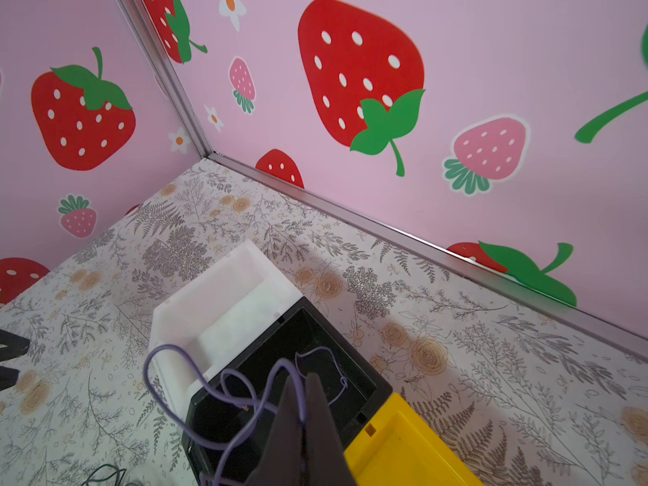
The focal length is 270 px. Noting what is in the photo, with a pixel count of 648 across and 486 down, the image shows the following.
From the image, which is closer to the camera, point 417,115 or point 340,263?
point 417,115

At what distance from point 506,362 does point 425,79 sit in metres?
0.29

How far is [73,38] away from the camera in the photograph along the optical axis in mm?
456

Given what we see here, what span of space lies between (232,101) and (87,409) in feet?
1.71

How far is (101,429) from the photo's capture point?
1.040ft

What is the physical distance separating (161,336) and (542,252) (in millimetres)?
465

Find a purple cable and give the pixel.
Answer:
(147, 372)

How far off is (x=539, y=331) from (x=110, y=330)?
22.70 inches

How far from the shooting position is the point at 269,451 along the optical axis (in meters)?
0.06

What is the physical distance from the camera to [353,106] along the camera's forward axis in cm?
36.8

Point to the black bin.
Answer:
(357, 381)

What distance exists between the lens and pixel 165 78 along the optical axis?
58.2cm

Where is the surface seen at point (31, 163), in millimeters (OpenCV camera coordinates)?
(-556, -141, 471)

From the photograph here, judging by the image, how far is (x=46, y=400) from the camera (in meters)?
0.35

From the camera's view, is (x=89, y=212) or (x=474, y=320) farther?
(x=89, y=212)

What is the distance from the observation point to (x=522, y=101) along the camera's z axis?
0.26m

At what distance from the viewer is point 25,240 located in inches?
19.88

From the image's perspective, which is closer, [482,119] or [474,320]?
[482,119]

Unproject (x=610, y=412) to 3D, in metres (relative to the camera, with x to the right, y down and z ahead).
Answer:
(0.261, 0.145, 0.274)
